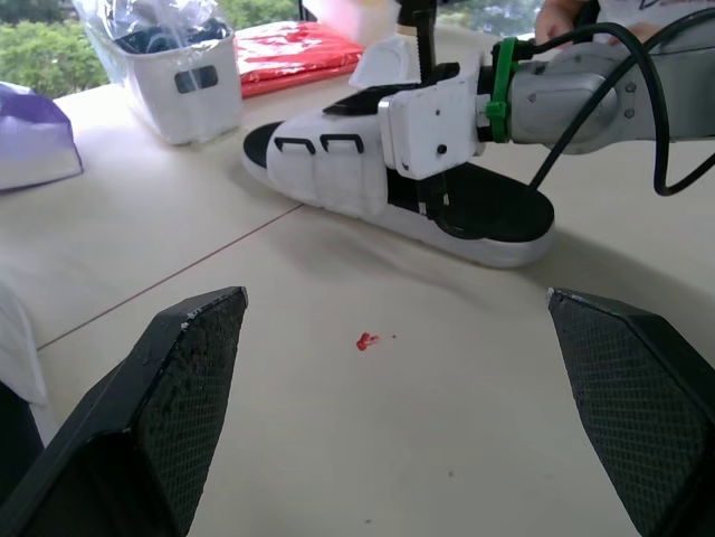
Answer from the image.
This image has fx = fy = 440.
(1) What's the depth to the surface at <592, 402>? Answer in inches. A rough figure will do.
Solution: 3 in
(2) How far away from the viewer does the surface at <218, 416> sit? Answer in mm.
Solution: 81 mm
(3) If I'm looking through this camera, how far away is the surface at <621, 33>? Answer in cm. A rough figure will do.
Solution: 20 cm
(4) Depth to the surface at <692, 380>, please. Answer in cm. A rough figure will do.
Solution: 6 cm
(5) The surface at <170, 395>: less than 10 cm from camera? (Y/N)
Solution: Y
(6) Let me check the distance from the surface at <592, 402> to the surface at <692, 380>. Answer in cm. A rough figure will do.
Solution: 2 cm
